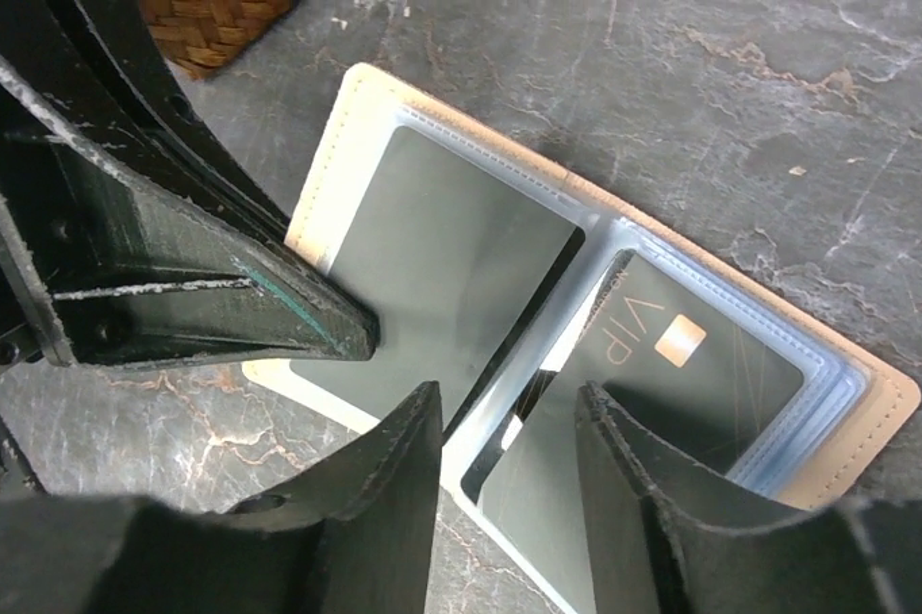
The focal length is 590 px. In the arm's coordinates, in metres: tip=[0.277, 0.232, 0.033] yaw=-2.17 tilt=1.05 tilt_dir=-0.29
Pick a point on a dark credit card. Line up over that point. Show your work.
Dark credit card: at (702, 365)
Spot straight below the gripper: (527, 391)
Gap right in the image ≈ 0.047 m
Gap up in the image ≈ 0.006 m
Image right, in the arm's axes = (cos(yaw), sin(yaw)) = (cos(-2.17), sin(-2.17)) = (-0.564, -0.826)
Image up, in the arm's axes = (-sin(yaw), cos(yaw)) = (0.826, -0.564)
Move = gap right * image right + gap up * image up = 0.047 * (-0.564, -0.826) + 0.006 * (0.826, -0.564) = (-0.022, -0.042) m
Goal = tip + move = (0.277, 0.232) + (-0.022, -0.042) = (0.255, 0.190) m
Distance to move = sqrt((-0.022)^2 + (-0.042)^2) = 0.047 m
Lined up to begin with (within 0.02 m)? 0.047 >= 0.02, so no
